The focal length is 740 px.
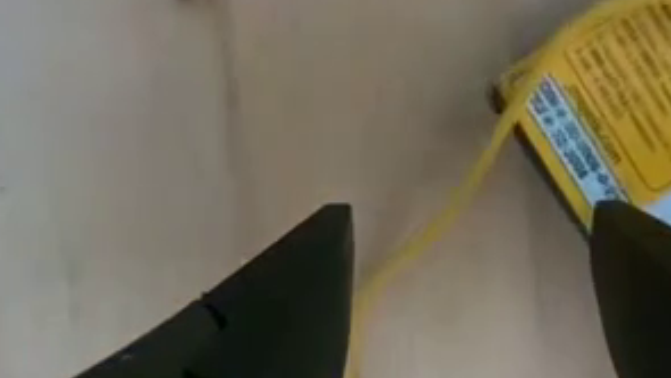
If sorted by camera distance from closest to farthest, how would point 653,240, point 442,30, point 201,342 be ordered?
point 201,342 → point 653,240 → point 442,30

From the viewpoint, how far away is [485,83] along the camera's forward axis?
11.7 cm

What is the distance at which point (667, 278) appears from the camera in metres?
0.08

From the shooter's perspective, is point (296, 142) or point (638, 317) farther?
point (296, 142)

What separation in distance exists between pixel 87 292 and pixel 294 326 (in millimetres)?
67

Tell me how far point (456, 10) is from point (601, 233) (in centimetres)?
4.2

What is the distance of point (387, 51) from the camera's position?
0.12 m

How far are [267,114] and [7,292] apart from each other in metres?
0.05

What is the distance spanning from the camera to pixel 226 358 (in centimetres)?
6.6

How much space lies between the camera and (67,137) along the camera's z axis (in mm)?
124

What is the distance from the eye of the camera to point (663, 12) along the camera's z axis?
0.10 m

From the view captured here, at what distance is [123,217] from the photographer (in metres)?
0.12

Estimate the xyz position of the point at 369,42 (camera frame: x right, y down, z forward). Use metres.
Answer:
(0.006, -0.023, 0.117)

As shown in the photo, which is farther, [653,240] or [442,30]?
[442,30]

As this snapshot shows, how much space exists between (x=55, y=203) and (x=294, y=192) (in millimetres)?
39

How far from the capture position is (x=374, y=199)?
0.12m

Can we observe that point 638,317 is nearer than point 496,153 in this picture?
Yes

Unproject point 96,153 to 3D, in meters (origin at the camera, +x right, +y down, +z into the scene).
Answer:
(-0.038, -0.006, 0.124)

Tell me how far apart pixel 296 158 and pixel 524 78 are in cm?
3.9

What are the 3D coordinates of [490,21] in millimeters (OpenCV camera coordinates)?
(25, -27, 115)

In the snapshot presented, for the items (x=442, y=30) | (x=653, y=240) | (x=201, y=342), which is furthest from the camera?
(x=442, y=30)

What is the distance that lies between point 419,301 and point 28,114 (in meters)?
0.07

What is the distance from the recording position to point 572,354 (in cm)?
12.5
